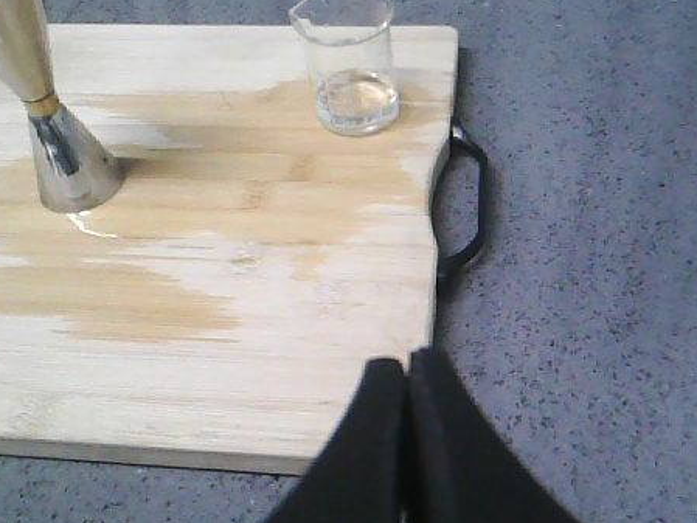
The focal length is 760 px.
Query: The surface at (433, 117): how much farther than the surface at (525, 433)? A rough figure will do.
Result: 10 centimeters
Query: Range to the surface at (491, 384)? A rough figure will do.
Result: 31 centimeters
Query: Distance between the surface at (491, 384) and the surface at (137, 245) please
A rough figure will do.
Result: 17 centimeters
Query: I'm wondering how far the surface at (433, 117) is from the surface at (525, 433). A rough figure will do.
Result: 18 centimeters
